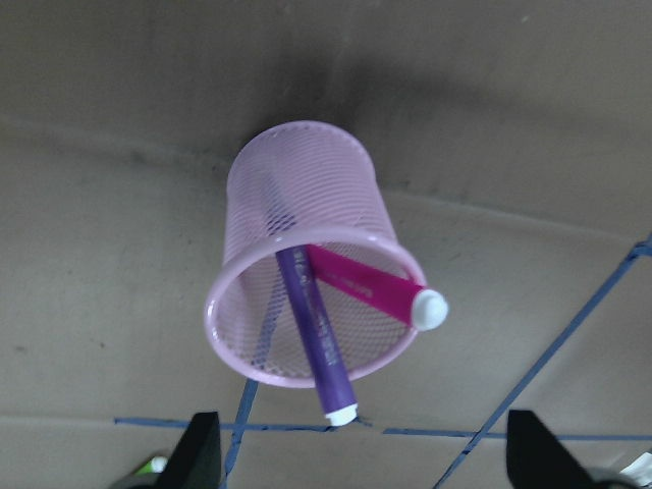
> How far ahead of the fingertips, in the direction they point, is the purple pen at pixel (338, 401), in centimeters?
2.9
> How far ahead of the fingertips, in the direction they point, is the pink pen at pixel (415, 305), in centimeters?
0.7
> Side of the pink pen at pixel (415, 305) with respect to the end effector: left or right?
right
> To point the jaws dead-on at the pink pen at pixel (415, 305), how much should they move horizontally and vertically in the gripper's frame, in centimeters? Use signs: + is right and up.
[1.8, 3.7]
